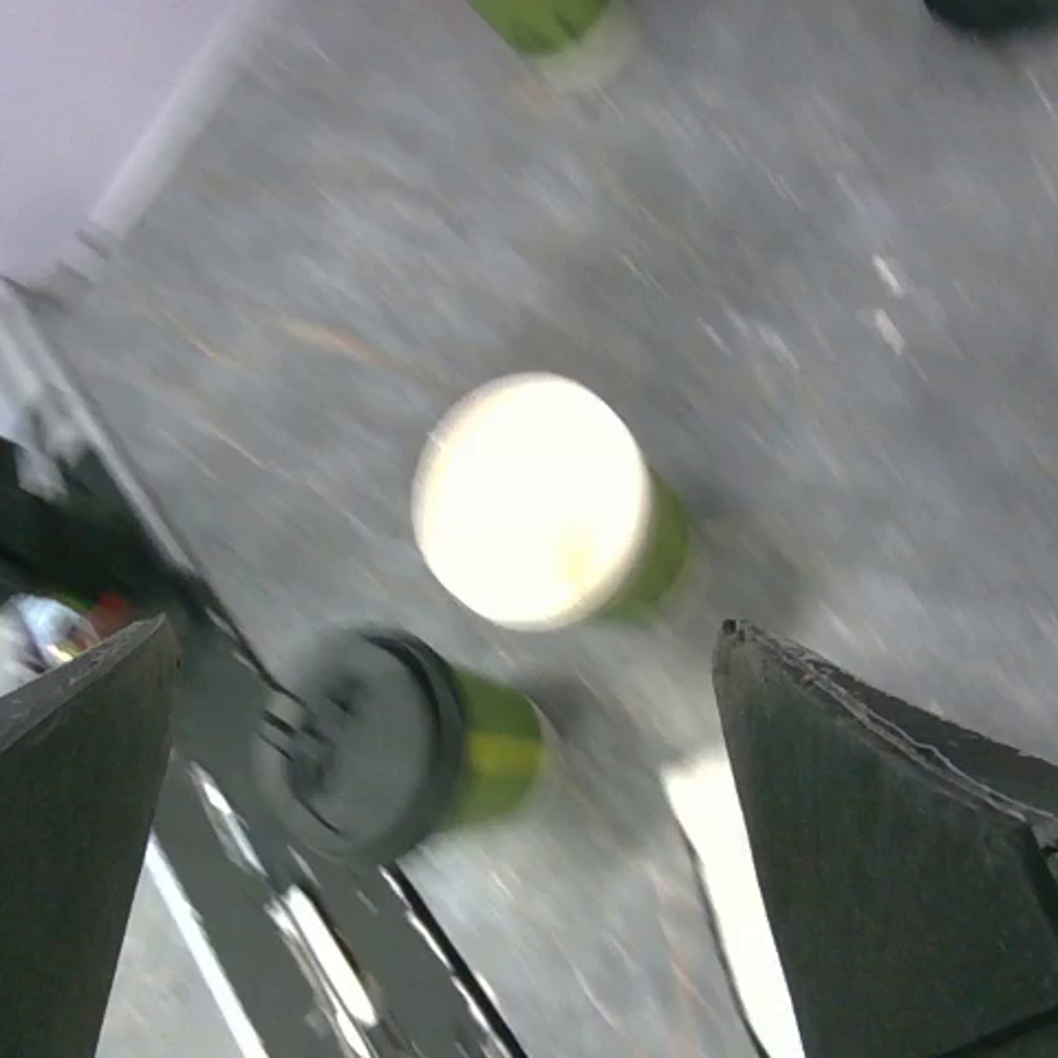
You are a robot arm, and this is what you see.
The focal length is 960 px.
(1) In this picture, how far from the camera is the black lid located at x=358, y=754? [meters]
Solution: 0.350
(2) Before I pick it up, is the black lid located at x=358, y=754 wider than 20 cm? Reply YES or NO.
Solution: NO
